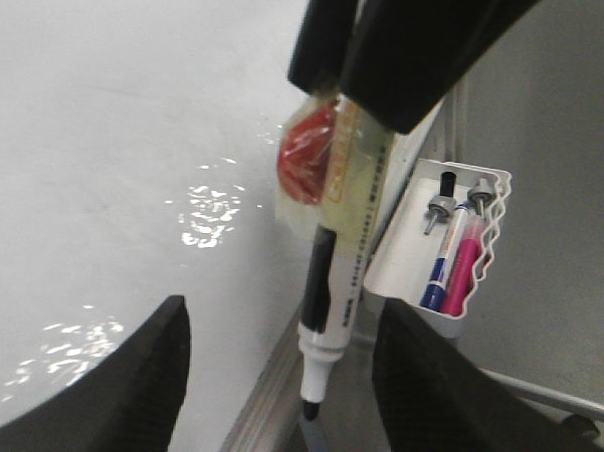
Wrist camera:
Operator: Is it a move to the right to line the TCP up with the blue marker at <442, 262>?
Robot: yes
Operator: Measured only along the gripper's pointing direction, how far away from the fingertips is the pink marker at <462, 272>? Report lengths in centimetres. Round it. Answer in a sentence.
Robot: The fingertips would draw level with the pink marker at <462, 272> after a forward move of 28 centimeters.
Operator: Is the pink marker at <462, 272> to the gripper's left or to its right? Answer in a sentence.
Robot: To line up with the pink marker at <462, 272>, the gripper must shift right.
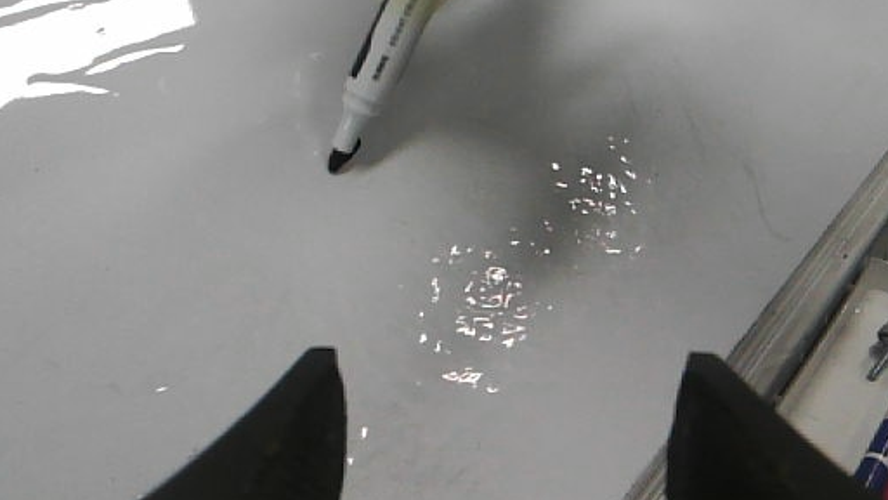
Operator: Is it a move to the right to line the TCP up with the rail at <854, 252>?
Robot: yes
Operator: Measured only along the gripper's pointing direction, how far away from the fingertips is the rail at <854, 252>? Report lengths in centimetres. Round it. Answer in a sentence.
Robot: The fingertips would draw level with the rail at <854, 252> after a forward move of 25 centimeters.
Operator: Is the marker at <394, 46> to the gripper's left or to its right? Answer in a sentence.
Robot: To line up with the marker at <394, 46>, the gripper must shift left.
